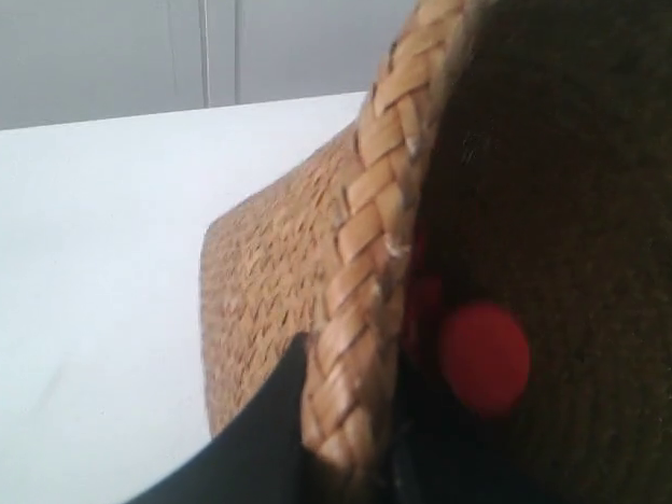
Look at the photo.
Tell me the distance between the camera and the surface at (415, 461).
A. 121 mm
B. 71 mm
B
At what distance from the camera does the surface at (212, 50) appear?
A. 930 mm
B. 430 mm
A
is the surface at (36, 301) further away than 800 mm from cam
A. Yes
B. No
B
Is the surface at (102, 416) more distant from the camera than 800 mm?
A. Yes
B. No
B
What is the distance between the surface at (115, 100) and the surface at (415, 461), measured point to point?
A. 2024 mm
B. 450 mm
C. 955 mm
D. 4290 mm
C
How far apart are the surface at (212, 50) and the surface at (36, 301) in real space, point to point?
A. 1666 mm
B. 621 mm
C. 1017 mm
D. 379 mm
B
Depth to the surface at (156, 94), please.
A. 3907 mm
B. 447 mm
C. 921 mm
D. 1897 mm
C
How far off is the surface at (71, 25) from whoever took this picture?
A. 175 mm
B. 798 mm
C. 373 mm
B
